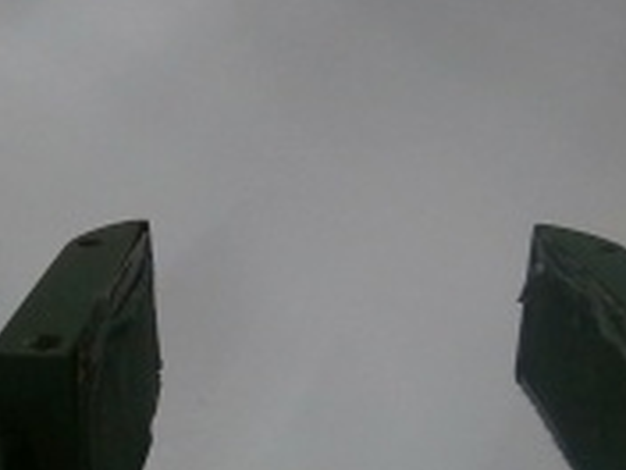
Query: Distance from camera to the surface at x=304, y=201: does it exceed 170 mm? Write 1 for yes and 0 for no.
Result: 1
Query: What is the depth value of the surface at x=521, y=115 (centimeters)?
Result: 26 cm.
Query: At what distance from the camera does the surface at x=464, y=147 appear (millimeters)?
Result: 247 mm.
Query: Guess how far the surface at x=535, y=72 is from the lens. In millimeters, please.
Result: 271 mm.
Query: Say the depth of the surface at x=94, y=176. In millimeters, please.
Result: 216 mm.
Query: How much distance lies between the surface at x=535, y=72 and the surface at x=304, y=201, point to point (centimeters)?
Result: 10 cm.
